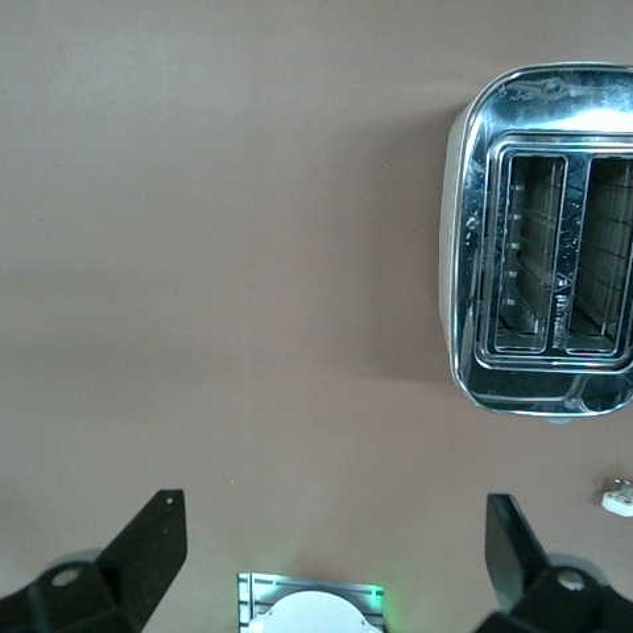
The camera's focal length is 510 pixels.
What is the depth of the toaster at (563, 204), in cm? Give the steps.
True size ≈ 24.5 cm
Opposite edges: (542, 414), (578, 62)
Apparent size = √((578 − 542)² + (414 − 62)²) = 354 px
Depth = focal length × true size ÷ apparent size = 510 × 24.5 ÷ 354 = 35.3 cm
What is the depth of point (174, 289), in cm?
56.6
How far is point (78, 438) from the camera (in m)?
0.627
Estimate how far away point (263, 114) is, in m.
0.509
